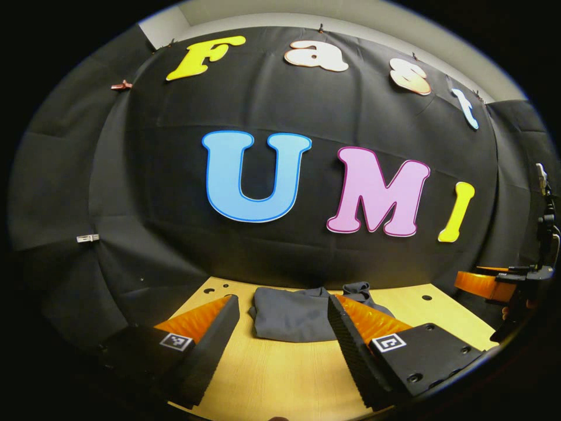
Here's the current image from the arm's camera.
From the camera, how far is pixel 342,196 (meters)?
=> ~0.552 meters
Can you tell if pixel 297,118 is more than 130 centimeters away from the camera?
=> nope
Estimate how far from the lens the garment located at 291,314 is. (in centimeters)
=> ~48.8 centimeters
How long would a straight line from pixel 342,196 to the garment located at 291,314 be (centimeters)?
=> ~44.4 centimeters
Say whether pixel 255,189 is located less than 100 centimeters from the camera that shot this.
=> yep
